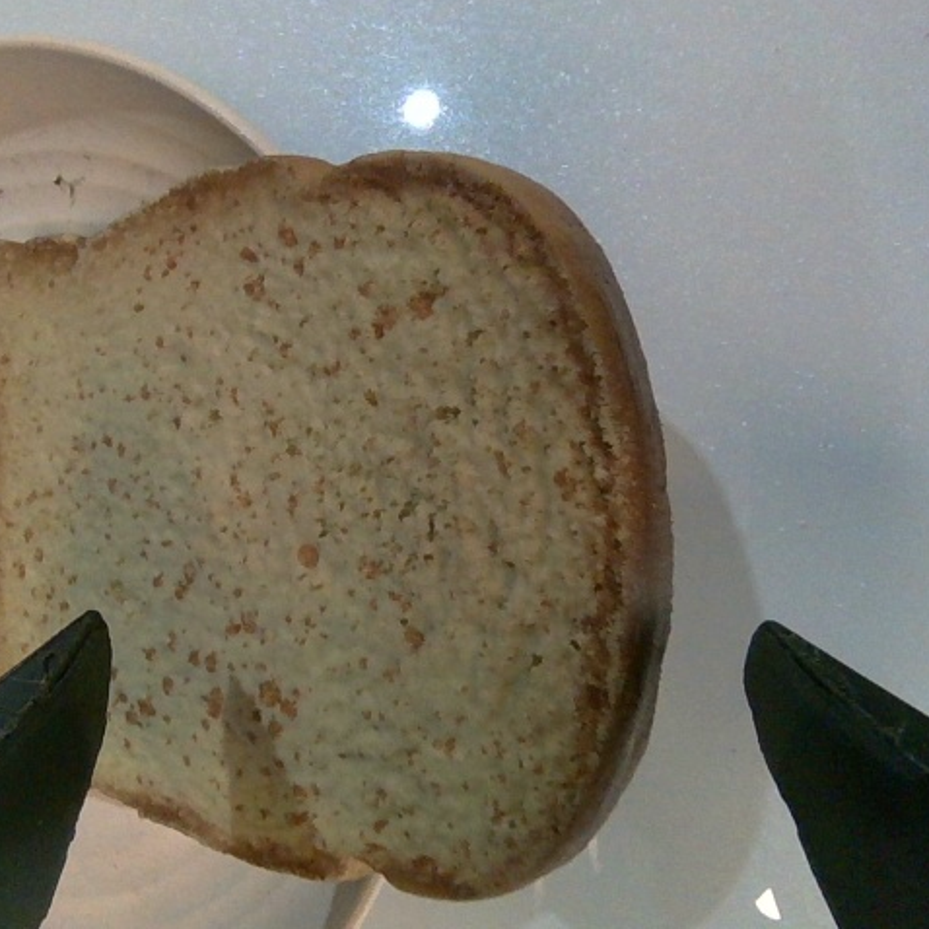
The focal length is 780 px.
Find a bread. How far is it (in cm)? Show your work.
Position in the image: (325, 519)
Edge pixels: (323, 165), (331, 878)
Size in pixels = sqrt((331 - 323)^2 + (878 - 165)^2) = 713 px
Actual size ≈ 10.3 cm
Distance from the camera = focal length * actual size / size in pixels = 780 * 10.3 / 713 = 11.3 cm
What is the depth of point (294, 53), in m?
0.178
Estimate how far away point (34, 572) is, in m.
0.153
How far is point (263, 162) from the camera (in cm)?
11.6
